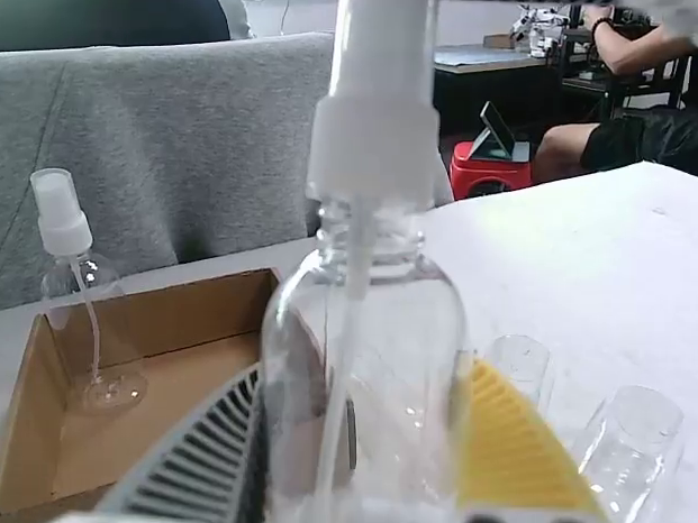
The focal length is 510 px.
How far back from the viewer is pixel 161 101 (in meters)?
0.377

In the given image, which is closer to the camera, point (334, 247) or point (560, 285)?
point (334, 247)

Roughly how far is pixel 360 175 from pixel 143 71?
33.4 cm

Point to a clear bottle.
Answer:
(369, 352)

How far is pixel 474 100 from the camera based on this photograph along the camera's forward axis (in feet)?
6.262

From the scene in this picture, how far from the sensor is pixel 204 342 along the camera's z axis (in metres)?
0.368

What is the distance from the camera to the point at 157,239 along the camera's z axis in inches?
17.54

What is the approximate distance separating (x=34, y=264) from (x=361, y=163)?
0.413 metres

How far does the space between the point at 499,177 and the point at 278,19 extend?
950mm

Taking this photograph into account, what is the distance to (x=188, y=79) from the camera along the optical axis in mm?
377

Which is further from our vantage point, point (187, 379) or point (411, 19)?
point (187, 379)

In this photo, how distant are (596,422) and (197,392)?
0.793ft

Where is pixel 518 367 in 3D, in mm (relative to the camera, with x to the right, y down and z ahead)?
(111, 70, 333)

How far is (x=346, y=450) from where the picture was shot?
9.5cm

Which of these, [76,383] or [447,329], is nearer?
[447,329]

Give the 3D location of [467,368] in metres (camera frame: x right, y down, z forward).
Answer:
(0.024, 0.022, 0.103)

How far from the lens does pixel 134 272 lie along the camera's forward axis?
1.487 ft

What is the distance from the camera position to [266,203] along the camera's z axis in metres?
0.473
